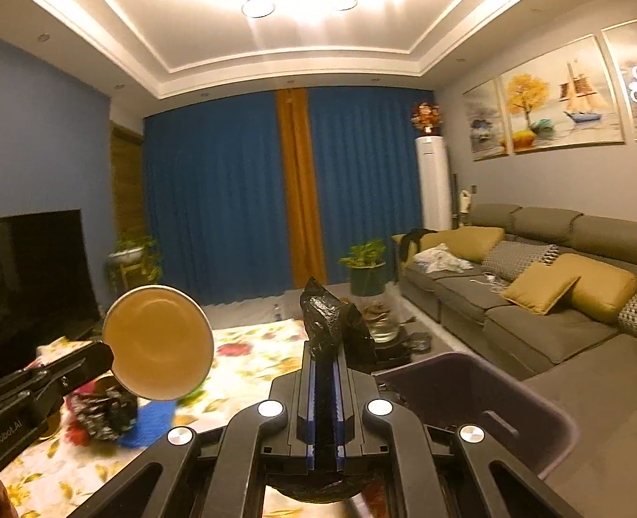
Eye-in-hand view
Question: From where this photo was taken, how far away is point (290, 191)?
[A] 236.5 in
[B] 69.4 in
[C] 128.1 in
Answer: C

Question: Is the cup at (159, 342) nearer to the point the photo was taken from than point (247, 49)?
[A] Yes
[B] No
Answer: A

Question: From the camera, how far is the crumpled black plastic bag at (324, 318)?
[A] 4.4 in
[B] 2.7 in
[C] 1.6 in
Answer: A

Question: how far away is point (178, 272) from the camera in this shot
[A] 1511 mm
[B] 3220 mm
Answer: B

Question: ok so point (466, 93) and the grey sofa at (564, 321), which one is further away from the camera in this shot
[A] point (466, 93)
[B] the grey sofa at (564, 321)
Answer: A

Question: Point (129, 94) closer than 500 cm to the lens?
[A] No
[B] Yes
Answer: B

